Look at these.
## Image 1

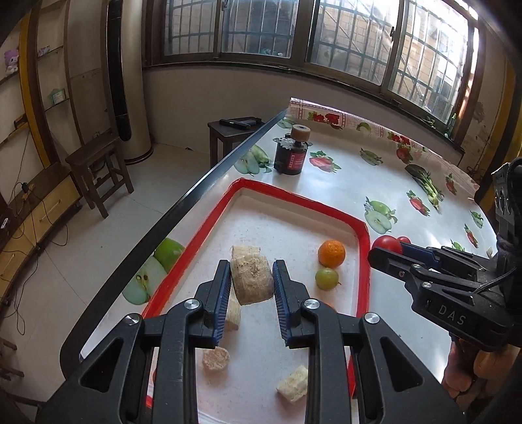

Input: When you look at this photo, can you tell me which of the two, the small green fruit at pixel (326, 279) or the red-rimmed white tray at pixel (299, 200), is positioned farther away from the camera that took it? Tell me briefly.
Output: Probably the red-rimmed white tray.
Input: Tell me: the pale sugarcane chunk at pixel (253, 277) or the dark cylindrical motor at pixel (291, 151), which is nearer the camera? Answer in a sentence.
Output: I'd say the pale sugarcane chunk.
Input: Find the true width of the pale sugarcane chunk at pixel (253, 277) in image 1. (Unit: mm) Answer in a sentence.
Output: I'd say 23 millimetres.
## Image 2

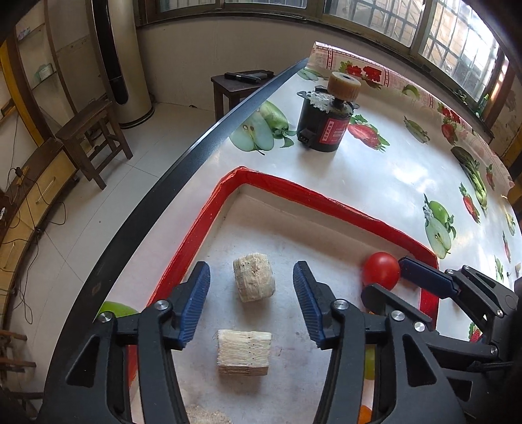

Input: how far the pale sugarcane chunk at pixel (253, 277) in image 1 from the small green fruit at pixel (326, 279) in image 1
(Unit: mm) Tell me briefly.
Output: Roughly 133 millimetres in a straight line.
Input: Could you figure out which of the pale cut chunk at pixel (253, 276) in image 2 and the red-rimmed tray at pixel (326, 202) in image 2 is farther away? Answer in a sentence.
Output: My answer is the red-rimmed tray.
